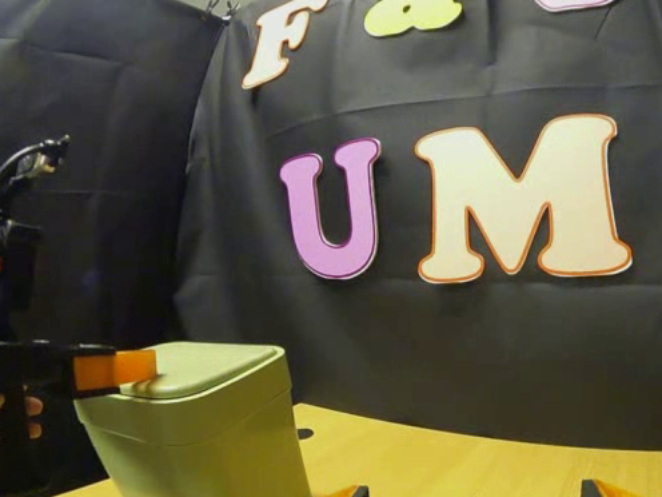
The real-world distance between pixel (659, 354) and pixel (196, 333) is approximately 1119 mm.
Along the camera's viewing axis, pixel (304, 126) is 969 mm out.
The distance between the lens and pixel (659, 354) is 485 mm.
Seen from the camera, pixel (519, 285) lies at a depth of 644 mm.
